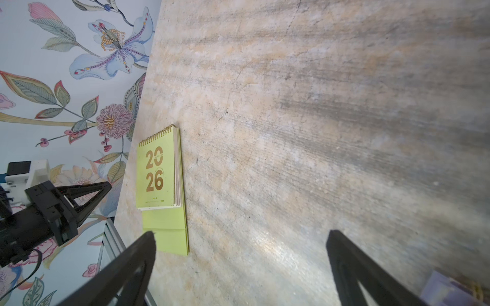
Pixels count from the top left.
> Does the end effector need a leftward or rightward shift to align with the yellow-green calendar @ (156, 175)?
left
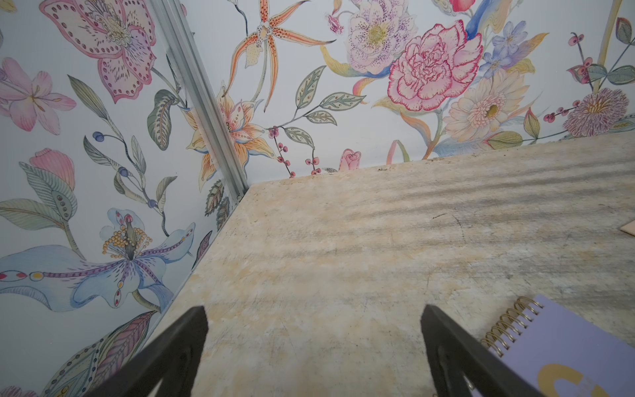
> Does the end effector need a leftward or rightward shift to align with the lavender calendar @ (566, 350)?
right
